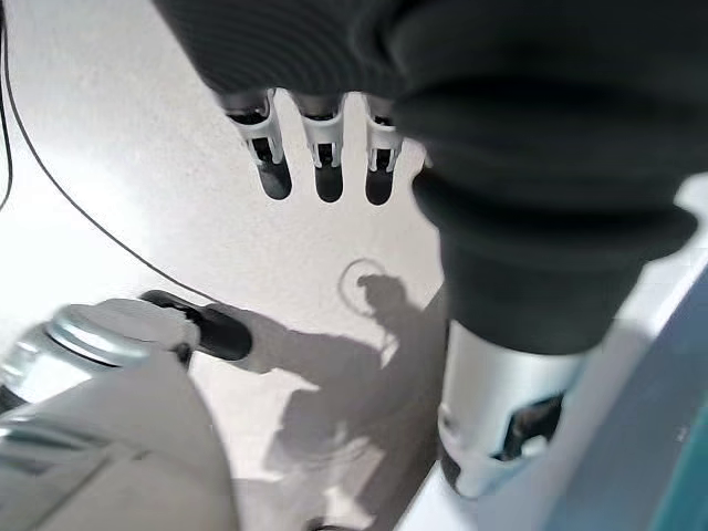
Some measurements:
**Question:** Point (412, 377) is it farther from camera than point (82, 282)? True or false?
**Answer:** true

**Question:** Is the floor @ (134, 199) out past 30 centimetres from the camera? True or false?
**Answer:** true

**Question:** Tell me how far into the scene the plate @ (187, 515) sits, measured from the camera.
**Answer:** no plate visible

